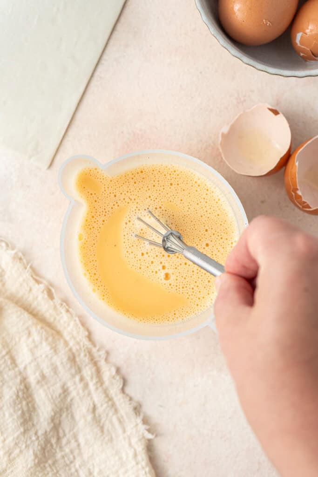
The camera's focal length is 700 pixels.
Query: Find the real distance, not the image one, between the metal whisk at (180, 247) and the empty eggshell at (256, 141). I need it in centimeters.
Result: ~8.8 centimeters.
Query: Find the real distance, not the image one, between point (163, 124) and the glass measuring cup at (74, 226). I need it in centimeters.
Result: ~8.5 centimeters.
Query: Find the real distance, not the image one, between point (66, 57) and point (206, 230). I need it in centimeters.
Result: ~14.0 centimeters.
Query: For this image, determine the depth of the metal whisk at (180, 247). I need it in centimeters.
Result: ~39.1 centimeters.
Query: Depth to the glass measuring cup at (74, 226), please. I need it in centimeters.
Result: ~42.5 centimeters.
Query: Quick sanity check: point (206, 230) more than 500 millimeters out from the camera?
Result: No.
